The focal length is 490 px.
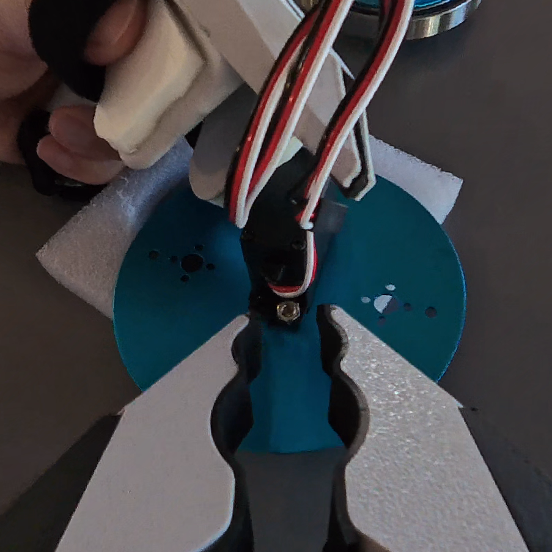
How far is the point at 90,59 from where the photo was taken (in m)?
0.15

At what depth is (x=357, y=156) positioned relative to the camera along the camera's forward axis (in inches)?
4.43

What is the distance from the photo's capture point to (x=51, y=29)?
14.4 cm

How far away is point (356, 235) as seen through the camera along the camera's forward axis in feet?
0.60

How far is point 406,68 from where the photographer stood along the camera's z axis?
25.4cm

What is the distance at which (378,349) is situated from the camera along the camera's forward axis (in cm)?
11.2

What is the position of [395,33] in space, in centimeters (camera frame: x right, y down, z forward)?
(2.3, -4.4, 10.0)

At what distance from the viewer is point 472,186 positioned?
210mm

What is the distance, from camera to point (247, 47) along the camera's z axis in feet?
0.38

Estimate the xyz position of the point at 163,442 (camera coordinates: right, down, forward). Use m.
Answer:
(-0.020, 0.030, 0.085)

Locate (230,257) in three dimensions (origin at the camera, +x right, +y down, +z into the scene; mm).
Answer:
(-16, -5, 181)

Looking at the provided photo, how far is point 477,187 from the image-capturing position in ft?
0.69
